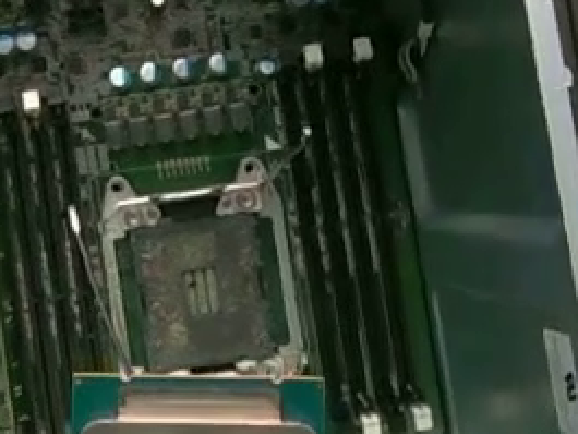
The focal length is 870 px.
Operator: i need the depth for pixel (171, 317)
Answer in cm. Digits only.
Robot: 35.5
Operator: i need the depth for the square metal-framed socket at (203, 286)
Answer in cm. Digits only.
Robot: 35.8
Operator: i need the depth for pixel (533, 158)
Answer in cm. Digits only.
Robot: 24.0
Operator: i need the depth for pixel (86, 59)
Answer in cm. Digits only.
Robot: 34.8
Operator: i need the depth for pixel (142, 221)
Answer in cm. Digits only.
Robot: 34.9
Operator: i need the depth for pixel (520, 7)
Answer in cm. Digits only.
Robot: 22.7
